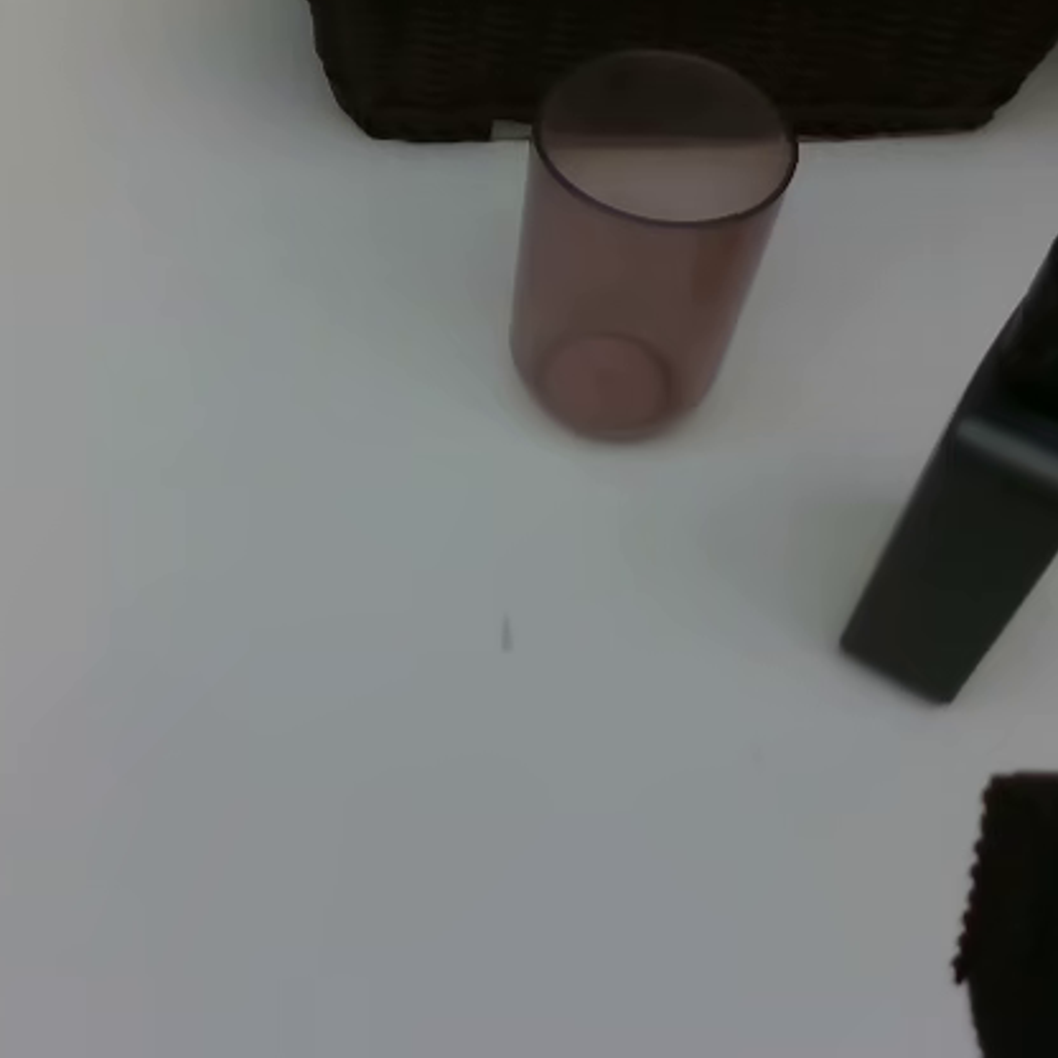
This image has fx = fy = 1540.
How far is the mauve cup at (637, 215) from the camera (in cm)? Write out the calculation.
Actual size ≈ 11.0 cm
Opposite edges: (559, 420), (698, 59)
Apparent size = √((698 − 559)² + (420 − 59)²) = 387 px
Depth = focal length × actual size ÷ apparent size = 1540 × 11.0 ÷ 387 = 43.8 cm
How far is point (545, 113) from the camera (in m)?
0.402
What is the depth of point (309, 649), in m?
0.413
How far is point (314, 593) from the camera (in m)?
0.423
